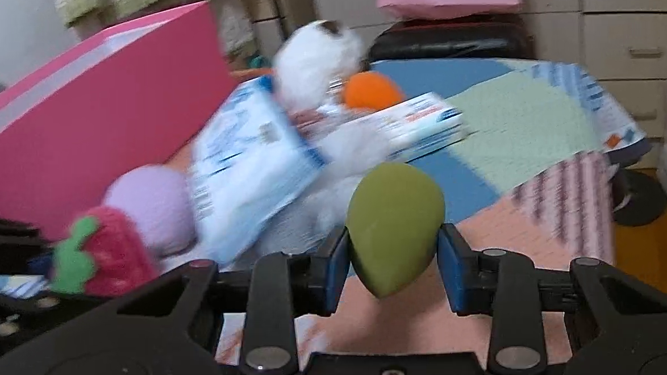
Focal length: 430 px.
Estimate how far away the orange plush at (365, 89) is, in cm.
31.1
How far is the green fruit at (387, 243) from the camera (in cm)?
14.8
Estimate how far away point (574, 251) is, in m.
0.19
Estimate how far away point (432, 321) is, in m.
0.17
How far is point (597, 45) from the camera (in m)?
0.96
